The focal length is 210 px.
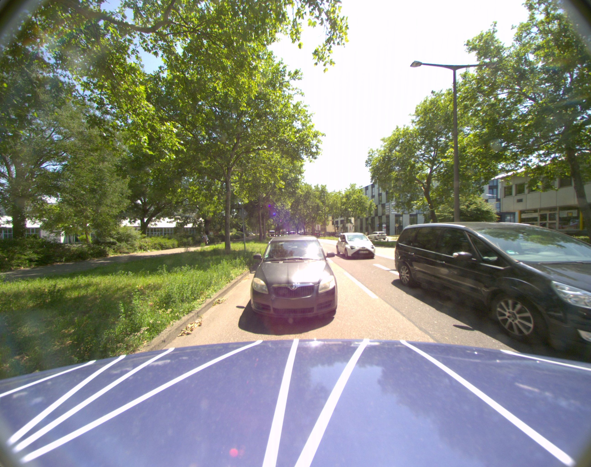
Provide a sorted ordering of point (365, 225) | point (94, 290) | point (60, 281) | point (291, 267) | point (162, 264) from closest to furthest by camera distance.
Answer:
point (291, 267), point (94, 290), point (60, 281), point (162, 264), point (365, 225)

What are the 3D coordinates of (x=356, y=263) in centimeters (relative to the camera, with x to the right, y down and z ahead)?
(309, 143, 1080)

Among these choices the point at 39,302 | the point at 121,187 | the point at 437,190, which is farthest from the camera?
the point at 437,190

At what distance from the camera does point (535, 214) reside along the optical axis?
2564 cm

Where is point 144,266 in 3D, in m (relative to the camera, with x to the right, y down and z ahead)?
(-7.04, 1.43, 9.60)

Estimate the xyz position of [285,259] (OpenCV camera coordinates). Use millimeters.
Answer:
(-285, 628, 5456)

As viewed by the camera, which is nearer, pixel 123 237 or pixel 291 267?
pixel 291 267

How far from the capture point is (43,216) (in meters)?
14.3

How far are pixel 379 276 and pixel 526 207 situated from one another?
31.7 m

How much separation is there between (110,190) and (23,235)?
65883 millimetres

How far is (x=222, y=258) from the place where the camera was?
12.7m

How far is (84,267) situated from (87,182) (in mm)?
4492

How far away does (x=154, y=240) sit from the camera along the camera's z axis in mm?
19228

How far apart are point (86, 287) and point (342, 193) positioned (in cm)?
6587

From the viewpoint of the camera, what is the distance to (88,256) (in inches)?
486

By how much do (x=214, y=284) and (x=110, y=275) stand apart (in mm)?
4820

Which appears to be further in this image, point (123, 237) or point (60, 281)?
point (123, 237)

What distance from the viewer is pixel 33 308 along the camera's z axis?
4.50 metres

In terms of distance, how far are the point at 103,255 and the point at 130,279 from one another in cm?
952

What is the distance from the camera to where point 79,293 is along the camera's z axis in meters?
5.51

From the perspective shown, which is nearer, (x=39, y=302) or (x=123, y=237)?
(x=39, y=302)

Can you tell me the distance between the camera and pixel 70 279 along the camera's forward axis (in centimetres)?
712

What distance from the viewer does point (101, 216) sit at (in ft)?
46.2
